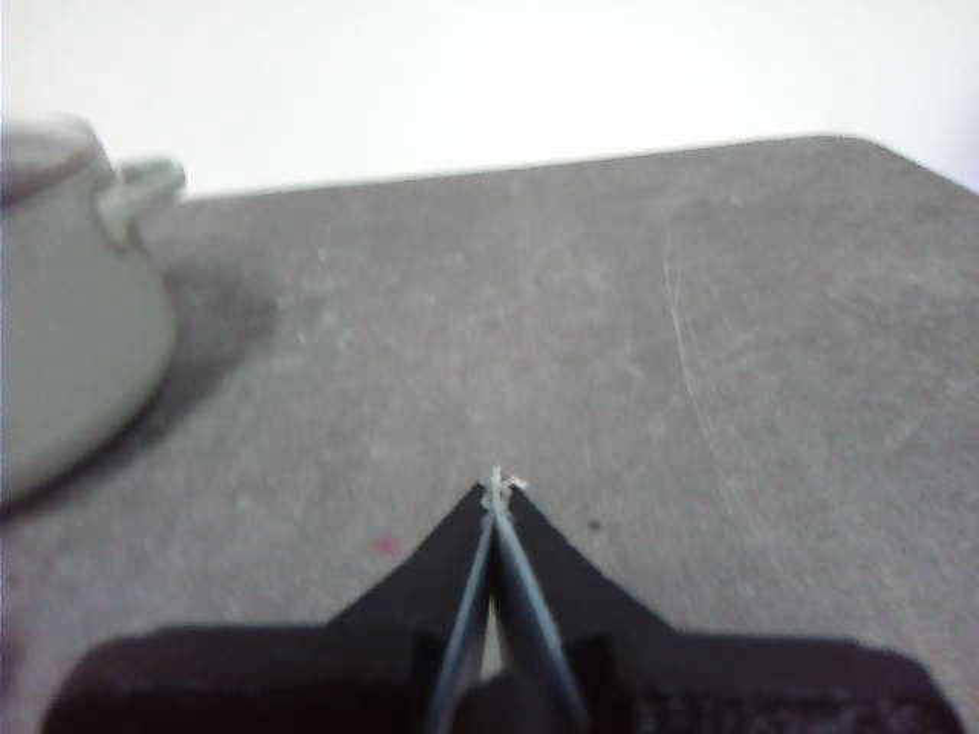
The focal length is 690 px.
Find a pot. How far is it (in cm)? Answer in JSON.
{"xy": [69, 306], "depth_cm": 31.5}
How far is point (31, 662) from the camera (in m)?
0.258
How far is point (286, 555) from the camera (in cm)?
29.4
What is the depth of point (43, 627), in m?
0.271
